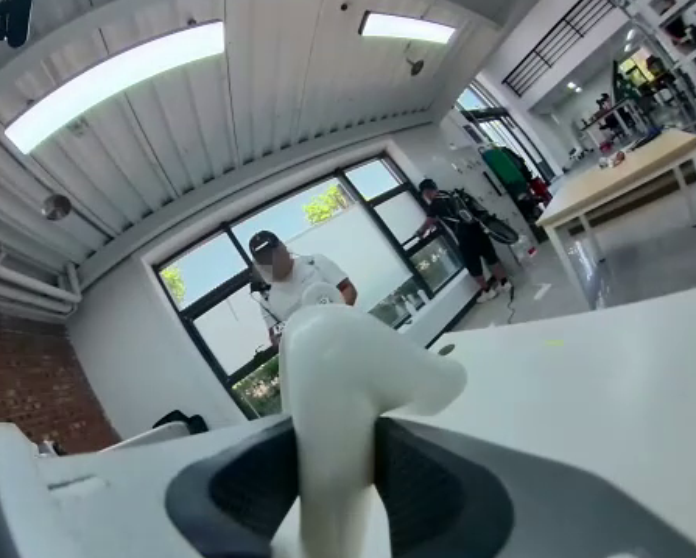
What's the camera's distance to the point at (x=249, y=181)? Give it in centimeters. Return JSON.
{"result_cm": 229}
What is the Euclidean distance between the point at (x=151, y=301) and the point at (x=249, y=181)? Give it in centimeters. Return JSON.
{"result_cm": 154}
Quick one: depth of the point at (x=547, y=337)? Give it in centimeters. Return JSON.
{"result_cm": 35}
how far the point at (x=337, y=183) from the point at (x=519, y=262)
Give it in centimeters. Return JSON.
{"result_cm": 252}
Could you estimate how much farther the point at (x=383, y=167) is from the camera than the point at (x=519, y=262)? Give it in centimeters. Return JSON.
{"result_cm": 88}
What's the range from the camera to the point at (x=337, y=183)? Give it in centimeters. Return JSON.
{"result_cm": 305}
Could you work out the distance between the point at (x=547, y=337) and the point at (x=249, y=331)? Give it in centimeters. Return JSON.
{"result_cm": 236}
